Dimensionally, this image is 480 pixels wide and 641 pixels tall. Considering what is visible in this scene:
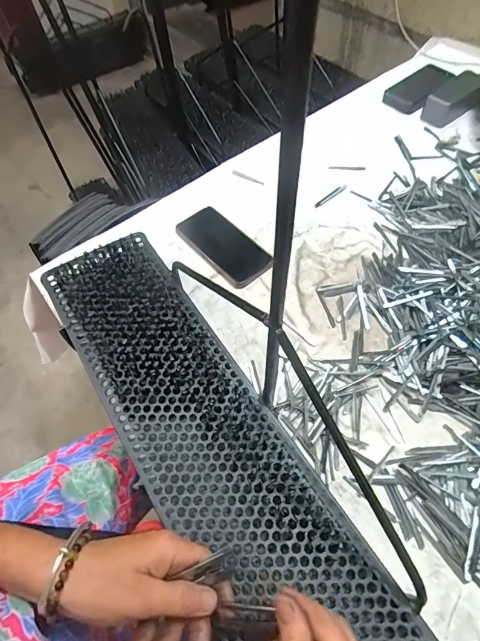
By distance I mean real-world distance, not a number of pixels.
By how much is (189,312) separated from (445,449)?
13.25 inches

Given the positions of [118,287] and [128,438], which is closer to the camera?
[128,438]

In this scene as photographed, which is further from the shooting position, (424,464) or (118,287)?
(118,287)

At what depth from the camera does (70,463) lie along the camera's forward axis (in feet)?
1.688

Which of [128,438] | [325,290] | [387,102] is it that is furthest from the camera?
[387,102]

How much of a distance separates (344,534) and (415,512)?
11.2 centimetres

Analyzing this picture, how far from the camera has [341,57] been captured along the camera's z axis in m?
1.229

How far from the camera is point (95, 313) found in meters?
0.478

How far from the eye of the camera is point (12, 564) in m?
0.277

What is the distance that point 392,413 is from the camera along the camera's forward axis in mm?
473

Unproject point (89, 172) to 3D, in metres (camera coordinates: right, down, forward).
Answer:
(-0.705, -0.697, 1.866)

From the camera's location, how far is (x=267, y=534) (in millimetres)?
355

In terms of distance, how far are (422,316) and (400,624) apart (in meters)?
0.348

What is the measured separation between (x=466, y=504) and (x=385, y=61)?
124.2 centimetres

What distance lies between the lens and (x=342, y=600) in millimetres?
330

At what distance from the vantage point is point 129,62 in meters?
2.067

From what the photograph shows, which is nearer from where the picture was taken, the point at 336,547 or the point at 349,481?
the point at 336,547

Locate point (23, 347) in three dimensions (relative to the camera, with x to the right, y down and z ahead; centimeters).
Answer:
(-64.8, 7.8, 120.7)

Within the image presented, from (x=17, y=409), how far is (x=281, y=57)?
132.4 centimetres

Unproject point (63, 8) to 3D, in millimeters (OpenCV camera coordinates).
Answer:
(-845, -1496, 1886)

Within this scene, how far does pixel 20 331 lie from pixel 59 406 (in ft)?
0.995

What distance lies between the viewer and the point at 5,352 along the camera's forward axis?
3.992 feet

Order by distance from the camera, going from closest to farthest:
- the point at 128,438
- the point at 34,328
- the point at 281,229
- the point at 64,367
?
the point at 281,229, the point at 128,438, the point at 34,328, the point at 64,367
